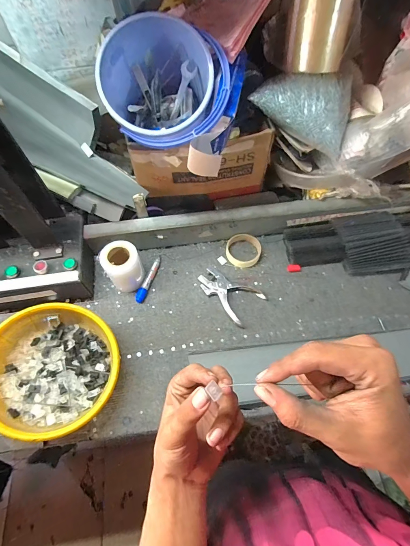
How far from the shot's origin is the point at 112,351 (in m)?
0.581

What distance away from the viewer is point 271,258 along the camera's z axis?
751 mm

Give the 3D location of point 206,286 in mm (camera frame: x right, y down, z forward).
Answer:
(4, 31, 691)

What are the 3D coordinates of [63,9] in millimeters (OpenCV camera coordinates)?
(-279, -520, 583)

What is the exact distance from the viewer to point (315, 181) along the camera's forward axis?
0.732 m

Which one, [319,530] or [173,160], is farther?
[173,160]

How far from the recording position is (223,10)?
63.1 centimetres

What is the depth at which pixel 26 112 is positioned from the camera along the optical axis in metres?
0.641

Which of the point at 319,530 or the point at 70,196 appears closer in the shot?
the point at 319,530

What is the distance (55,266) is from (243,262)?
429mm

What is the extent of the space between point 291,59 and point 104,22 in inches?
15.59

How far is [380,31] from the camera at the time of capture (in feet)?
2.409

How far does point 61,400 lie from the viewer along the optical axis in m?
0.557

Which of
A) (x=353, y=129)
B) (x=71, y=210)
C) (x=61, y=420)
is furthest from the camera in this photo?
(x=71, y=210)

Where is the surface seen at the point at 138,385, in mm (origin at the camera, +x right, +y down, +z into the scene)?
(-136, 230, 607)

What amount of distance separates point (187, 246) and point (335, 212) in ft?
1.262

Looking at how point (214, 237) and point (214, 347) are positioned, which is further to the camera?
point (214, 237)

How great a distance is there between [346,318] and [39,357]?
0.656m

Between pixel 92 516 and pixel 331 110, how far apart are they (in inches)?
65.28

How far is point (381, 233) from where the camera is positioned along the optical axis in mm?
731

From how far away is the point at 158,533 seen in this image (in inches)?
12.06

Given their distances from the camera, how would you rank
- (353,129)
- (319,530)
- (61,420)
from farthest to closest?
(353,129)
(61,420)
(319,530)

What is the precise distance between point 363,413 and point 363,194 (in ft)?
2.010
